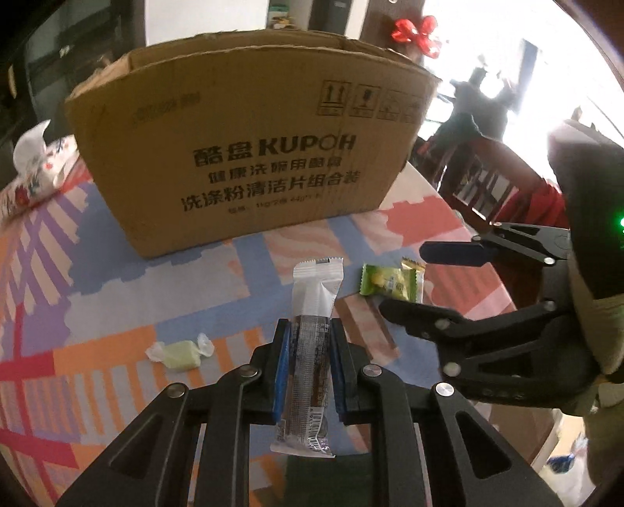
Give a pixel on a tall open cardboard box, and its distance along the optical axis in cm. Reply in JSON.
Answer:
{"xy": [254, 148], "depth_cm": 12.3}

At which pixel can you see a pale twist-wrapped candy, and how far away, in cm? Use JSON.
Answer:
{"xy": [181, 351], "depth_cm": 13.2}

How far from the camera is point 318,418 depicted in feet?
0.31

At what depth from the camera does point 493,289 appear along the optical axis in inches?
8.12

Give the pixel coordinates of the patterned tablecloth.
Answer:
[98, 312]

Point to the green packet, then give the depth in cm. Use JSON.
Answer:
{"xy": [390, 283], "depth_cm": 17.6}

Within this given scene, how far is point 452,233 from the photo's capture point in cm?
23.8

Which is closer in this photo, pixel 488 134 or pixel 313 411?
pixel 313 411

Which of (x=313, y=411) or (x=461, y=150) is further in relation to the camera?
(x=461, y=150)

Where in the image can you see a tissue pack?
(35, 172)

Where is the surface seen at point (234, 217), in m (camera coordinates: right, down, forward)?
(-0.055, -0.035, 0.169)

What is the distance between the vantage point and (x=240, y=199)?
0.509 ft

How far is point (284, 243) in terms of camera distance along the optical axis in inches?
7.75

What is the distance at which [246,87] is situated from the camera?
87mm

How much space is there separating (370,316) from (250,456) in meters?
0.13

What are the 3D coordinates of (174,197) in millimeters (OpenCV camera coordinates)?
(-84, -42, 129)

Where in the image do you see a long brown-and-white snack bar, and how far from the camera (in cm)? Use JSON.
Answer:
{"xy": [312, 312], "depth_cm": 11.5}

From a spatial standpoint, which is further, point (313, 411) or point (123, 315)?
point (123, 315)

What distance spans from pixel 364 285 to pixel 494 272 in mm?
179

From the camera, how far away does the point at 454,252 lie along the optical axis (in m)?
0.15

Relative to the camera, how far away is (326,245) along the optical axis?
203 millimetres

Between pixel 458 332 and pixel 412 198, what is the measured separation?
0.20 meters

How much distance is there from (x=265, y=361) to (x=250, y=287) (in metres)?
0.09
